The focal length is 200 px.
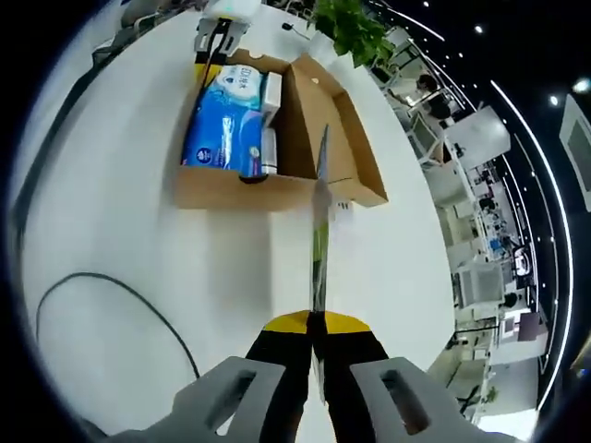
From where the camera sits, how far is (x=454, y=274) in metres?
1.49

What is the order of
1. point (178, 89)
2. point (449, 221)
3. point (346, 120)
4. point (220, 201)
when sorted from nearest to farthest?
point (220, 201) < point (178, 89) < point (346, 120) < point (449, 221)

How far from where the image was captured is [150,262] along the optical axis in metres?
0.16

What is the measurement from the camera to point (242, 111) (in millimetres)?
226

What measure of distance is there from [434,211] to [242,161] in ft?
2.47

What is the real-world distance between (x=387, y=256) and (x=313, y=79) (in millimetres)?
413

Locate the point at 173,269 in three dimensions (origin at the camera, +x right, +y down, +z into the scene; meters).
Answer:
(-0.150, 0.050, 0.177)

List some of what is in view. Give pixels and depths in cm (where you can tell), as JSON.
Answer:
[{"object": "box", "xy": [304, 137], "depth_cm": 23.5}, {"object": "thin lid", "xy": [319, 217]}]

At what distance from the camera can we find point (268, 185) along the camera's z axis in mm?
190

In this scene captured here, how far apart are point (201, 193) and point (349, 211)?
0.855 feet

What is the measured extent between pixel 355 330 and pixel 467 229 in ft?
12.18

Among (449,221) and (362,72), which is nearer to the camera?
(362,72)

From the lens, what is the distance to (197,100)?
20.4 centimetres

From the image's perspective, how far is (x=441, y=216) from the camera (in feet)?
8.80

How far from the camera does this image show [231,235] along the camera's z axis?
8.98 inches

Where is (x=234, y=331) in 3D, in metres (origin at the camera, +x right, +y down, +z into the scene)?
(-0.086, 0.125, 0.191)

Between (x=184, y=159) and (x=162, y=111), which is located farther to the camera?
(x=162, y=111)

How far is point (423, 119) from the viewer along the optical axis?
1841mm
